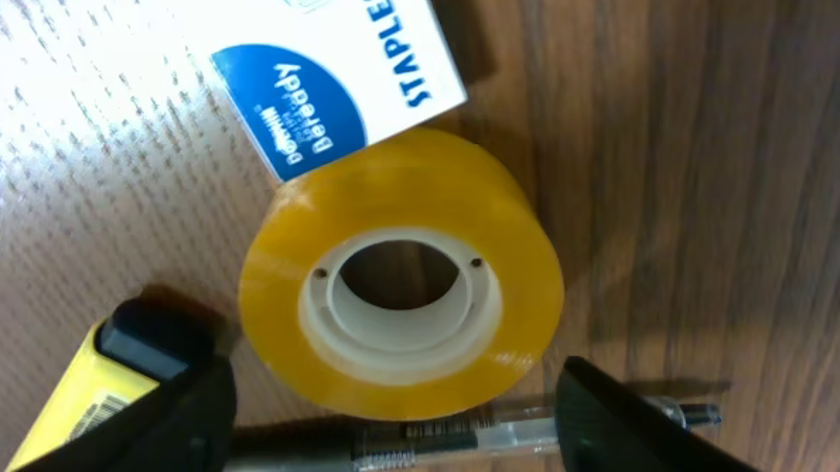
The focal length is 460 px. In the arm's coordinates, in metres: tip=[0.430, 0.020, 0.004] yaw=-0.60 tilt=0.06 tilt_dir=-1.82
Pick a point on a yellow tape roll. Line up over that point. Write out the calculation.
Yellow tape roll: pixel (407, 365)
Going straight down, the gripper lands at: (385, 380)
Gap right in the image ≈ 0.005 m
Gap up in the image ≈ 0.006 m
Image right, in the arm's axes = (cos(yaw), sin(yaw)) = (cos(-0.60), sin(-0.60)) = (0.825, -0.565)
Image up, in the arm's axes = (-sin(yaw), cos(yaw)) = (0.565, 0.825)
Move = gap right × image right + gap up × image up = 0.005 × (0.825, -0.565) + 0.006 × (0.565, 0.825) = (0.008, 0.002) m
Target = tip + move = (0.430, 0.020) + (0.008, 0.002) = (0.438, 0.022) m
Distance to move = √(0.008² + 0.002²) = 0.008 m
Lined up to begin with (within 0.02 m)? 0.008 < 0.02, so yes
